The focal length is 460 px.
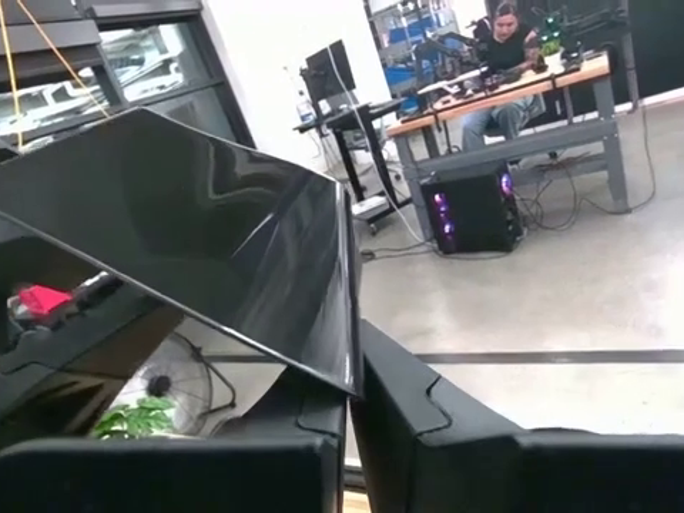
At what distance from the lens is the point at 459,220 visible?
9.320ft

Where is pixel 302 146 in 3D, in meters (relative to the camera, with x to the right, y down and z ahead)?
(-0.468, -1.292, 5.386)

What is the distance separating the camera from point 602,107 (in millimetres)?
2550

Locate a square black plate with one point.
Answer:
(178, 228)

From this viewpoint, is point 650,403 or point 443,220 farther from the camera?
point 443,220

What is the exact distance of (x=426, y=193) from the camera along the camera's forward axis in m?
2.88

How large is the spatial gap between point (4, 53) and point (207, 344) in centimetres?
249.3

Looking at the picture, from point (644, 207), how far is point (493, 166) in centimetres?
84.3

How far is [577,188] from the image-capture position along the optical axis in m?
2.99

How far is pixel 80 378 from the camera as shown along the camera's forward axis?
0.415ft

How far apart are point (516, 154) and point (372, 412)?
9.761 ft

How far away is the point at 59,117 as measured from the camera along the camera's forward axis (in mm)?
3510

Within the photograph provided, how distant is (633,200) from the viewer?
2781mm

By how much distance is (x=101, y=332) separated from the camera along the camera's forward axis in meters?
0.12

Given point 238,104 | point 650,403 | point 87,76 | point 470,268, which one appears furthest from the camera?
point 238,104

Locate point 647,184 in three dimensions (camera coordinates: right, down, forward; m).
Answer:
(1.818, -0.430, 2.884)

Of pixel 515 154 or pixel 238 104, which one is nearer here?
pixel 515 154

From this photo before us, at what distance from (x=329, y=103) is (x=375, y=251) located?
1.16 m
